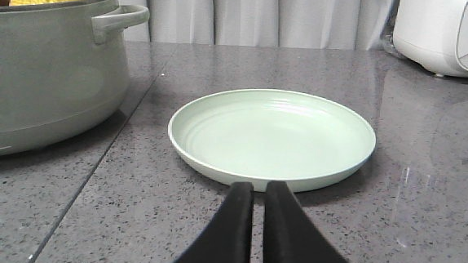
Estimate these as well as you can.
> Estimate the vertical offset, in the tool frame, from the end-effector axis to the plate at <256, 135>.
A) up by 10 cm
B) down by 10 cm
B) down by 10 cm
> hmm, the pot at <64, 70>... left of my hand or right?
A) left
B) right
A) left
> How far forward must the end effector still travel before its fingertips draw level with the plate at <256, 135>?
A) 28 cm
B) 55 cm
A) 28 cm
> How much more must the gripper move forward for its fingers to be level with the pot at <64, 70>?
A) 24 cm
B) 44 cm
A) 24 cm
